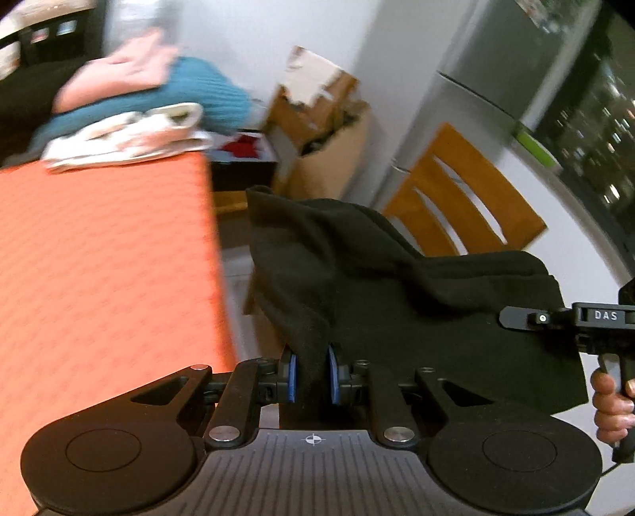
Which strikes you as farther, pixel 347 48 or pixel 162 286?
pixel 347 48

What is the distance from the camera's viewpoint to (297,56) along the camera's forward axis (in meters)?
0.90

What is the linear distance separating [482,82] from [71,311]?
1226 millimetres

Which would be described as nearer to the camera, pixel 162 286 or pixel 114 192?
pixel 162 286

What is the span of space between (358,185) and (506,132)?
0.73 m

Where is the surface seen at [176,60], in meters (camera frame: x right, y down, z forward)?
(-0.256, -0.400, 0.402)

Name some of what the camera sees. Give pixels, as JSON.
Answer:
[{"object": "black garment", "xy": [397, 302]}]

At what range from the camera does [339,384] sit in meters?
0.10

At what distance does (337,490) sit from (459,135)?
0.86 metres

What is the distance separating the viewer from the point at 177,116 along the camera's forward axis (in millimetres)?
385

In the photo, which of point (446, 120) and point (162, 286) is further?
point (446, 120)

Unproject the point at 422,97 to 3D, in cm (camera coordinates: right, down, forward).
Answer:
(36.1, -60.1, 82.1)

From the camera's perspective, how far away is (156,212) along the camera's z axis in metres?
0.35

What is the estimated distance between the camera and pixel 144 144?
0.38 metres

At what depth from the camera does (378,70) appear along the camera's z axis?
96.6 cm

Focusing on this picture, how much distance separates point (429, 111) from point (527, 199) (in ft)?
2.09

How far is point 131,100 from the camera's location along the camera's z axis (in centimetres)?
34.3

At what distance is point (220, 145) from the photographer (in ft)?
3.14
